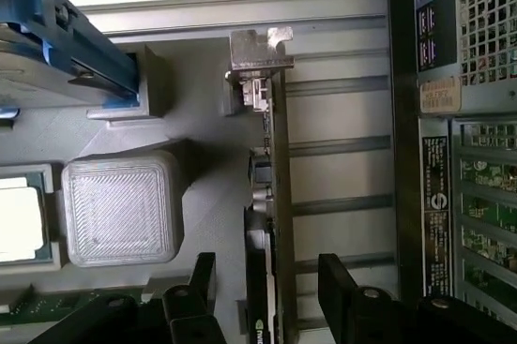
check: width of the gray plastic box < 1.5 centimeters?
no

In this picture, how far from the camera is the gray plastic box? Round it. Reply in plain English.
9 centimeters or so.

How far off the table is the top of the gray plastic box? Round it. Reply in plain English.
Its top is 14 centimeters up.

